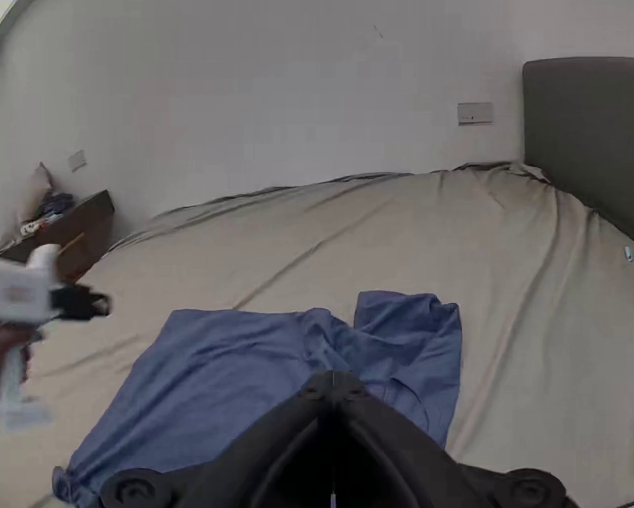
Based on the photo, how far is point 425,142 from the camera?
1152 millimetres

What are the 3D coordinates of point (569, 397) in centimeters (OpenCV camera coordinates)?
(34.1, 19.6, 25.5)

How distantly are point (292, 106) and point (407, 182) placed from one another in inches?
23.21

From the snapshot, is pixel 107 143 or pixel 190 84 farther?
pixel 107 143

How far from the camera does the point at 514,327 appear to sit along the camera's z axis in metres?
0.39

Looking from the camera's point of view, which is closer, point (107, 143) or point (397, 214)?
point (397, 214)

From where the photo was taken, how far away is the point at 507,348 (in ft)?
1.18

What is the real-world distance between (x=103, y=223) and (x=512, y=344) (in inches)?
77.91

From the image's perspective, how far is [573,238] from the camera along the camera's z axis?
538 mm

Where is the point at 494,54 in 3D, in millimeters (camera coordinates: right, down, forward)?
(759, -876, 889)

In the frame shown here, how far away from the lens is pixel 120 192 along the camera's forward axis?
4.701 feet

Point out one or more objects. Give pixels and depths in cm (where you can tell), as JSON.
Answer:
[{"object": "dark shelf", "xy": [68, 220]}, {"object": "bed", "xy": [141, 297], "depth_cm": 71.5}]

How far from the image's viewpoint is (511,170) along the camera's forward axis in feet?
3.45

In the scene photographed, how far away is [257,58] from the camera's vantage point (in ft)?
3.40

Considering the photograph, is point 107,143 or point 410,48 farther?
point 107,143

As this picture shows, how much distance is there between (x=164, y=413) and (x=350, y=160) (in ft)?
3.81

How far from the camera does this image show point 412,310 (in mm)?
464

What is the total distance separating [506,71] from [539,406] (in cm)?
132.0
